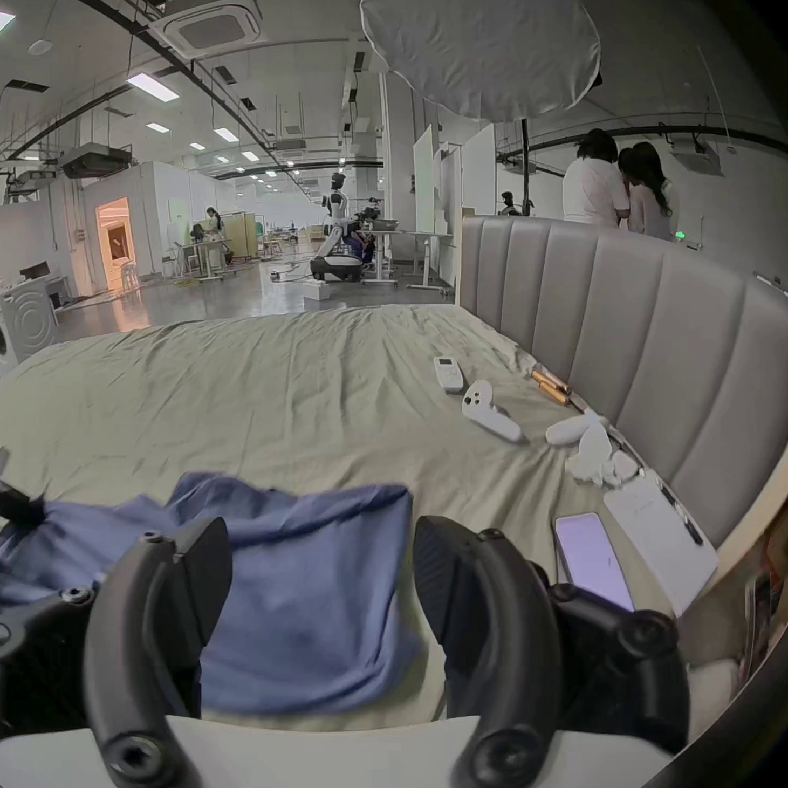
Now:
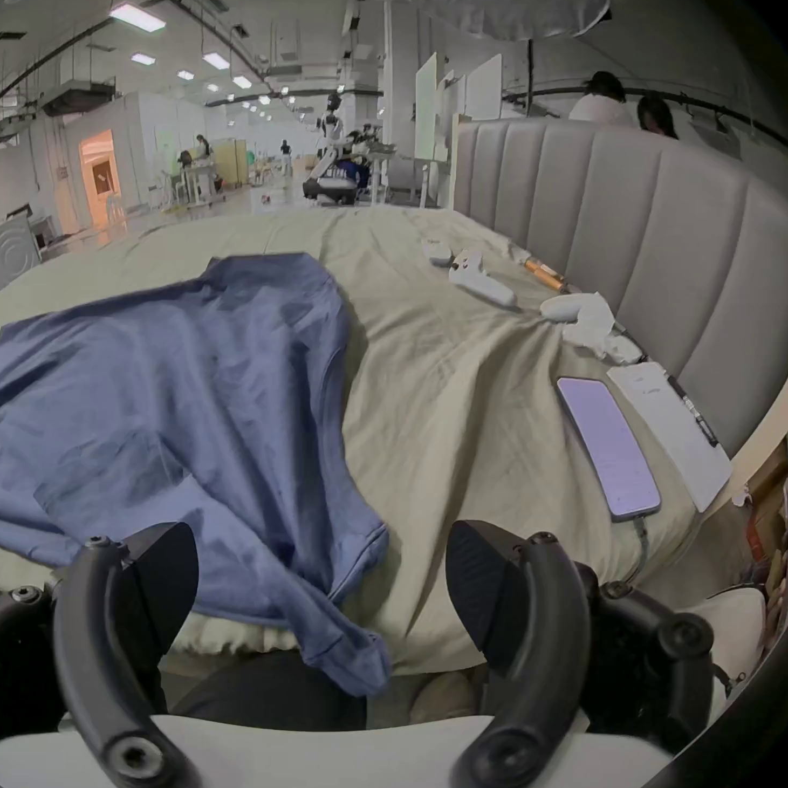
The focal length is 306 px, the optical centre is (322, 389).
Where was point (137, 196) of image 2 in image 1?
[151, 265]
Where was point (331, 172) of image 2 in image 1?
[337, 250]
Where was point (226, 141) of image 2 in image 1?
[236, 214]
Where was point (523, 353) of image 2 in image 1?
[527, 496]
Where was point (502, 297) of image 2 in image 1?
[511, 434]
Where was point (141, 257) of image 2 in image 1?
[164, 366]
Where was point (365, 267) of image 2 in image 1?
[384, 403]
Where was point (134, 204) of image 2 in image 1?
[148, 273]
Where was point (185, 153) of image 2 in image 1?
[198, 227]
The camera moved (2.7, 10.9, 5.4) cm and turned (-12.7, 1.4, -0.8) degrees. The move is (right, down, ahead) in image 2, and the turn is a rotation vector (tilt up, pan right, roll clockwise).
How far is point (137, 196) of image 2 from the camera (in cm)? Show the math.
In image 1: (151, 265)
Lens distortion: too large to triangulate
Depth by eye ≈ 512.7 cm
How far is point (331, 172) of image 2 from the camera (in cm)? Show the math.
In image 1: (337, 250)
Lens distortion: too large to triangulate
Depth by eye ≈ 349.6 cm
